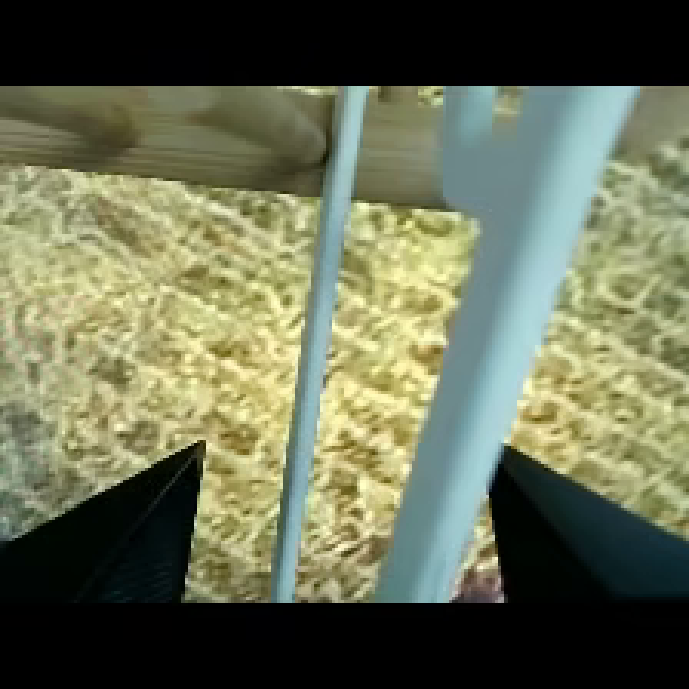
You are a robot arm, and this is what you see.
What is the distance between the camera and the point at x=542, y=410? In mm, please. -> 170 mm
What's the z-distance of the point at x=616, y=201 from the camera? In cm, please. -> 15.9 cm
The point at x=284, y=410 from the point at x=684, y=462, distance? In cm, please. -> 9.3 cm
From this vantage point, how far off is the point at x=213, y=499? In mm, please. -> 186 mm
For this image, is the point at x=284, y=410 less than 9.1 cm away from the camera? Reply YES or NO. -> NO
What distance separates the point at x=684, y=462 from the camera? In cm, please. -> 16.7 cm
